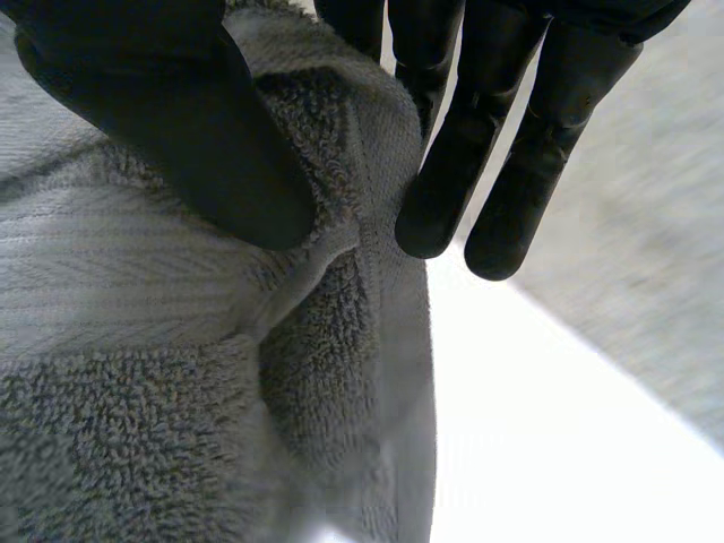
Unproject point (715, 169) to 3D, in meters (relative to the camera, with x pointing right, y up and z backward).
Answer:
(0.412, 0.114, -0.508)

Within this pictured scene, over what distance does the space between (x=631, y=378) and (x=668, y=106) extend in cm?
34.3

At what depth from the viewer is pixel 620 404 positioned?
52.6cm

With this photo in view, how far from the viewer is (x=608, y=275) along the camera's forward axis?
57.6 cm

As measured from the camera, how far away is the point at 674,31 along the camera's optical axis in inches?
19.64

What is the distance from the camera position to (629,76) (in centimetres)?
52.4

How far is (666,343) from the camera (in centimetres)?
56.3

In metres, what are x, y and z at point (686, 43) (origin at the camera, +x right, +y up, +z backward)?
(0.369, 0.252, -0.497)

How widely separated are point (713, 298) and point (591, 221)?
0.544 feet

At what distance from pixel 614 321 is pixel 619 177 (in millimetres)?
188

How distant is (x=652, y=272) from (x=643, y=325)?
0.07 metres

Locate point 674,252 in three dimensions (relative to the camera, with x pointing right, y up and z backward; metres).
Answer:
(0.388, 0.018, -0.540)

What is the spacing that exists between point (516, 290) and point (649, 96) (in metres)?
0.28

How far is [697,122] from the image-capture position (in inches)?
19.94

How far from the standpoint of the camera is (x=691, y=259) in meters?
0.54

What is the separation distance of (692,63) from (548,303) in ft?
1.06

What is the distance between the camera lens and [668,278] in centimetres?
54.9

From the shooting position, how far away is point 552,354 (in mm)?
531
